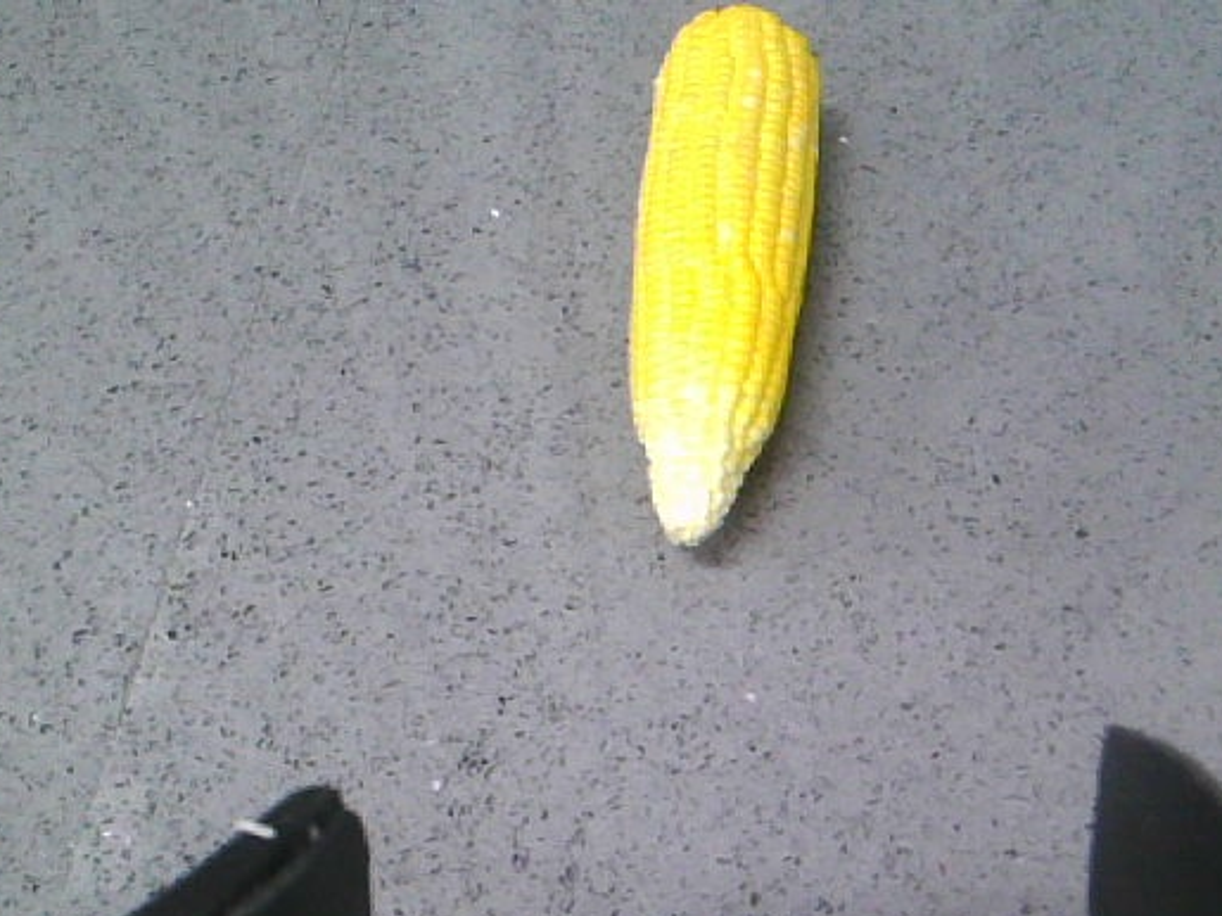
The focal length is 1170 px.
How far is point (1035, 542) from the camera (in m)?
0.315
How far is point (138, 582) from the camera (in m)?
0.297
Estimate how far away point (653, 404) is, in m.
0.297
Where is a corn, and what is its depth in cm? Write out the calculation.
Location: (732, 164)
Edge pixels: (634, 267), (802, 283)
Size in pixels = sqrt((802 - 634)^2 + (283 - 267)^2) = 169 px
True size ≈ 4.6 cm
Depth = focal length * true size / size in pixels = 1170 * 4.6 / 169 = 31.8 cm
